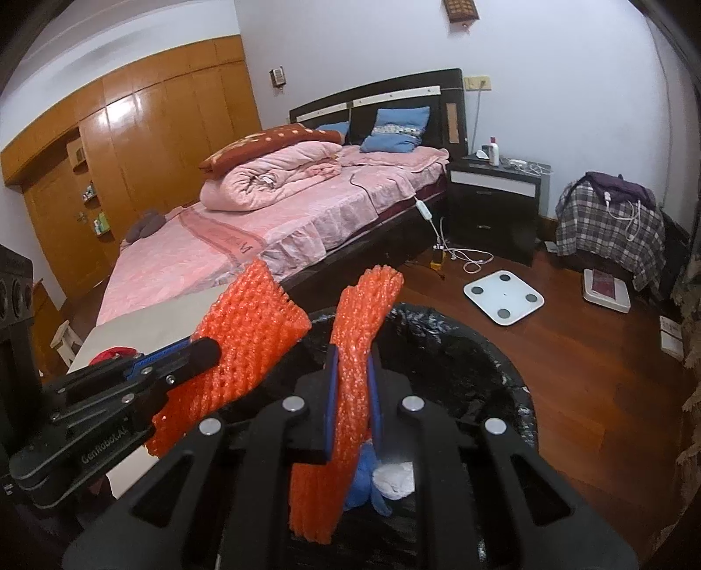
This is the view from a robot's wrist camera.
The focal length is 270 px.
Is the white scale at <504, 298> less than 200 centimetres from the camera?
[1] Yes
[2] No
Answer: 1
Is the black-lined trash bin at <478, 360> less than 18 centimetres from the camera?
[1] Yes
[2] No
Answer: 2
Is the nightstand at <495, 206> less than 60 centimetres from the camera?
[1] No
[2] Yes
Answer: 1
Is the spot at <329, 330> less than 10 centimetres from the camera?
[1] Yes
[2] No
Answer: 2
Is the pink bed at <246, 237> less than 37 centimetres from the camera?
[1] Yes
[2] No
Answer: 2
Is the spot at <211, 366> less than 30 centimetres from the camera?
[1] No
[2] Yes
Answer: 2
